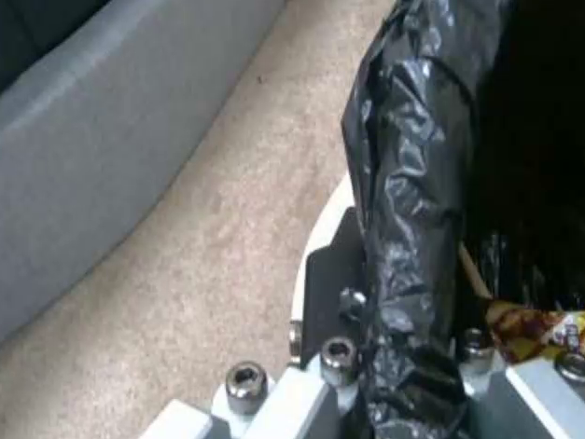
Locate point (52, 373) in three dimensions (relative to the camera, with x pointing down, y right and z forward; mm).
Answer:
(121, -250, 476)

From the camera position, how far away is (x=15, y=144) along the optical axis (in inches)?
17.03

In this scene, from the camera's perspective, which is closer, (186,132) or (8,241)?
(8,241)

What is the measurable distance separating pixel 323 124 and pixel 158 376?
31.4 cm

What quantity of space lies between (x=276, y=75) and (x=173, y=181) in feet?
0.643

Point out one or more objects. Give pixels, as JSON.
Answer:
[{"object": "black liner bag", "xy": [413, 187]}]

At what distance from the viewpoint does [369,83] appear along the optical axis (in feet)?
0.328

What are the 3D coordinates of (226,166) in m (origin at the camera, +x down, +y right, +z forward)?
(-0.052, -0.087, 0.604)

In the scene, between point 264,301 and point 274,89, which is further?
point 274,89

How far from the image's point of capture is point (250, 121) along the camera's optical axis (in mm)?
639

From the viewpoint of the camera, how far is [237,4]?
0.648 metres

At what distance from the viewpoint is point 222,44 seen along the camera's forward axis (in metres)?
0.636

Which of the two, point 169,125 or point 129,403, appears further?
point 169,125

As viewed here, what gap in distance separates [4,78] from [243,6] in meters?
0.327

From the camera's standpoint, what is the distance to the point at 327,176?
1.810 ft

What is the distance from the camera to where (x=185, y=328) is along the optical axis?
0.473m

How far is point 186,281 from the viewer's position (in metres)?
0.511

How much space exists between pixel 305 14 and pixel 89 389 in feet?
1.765
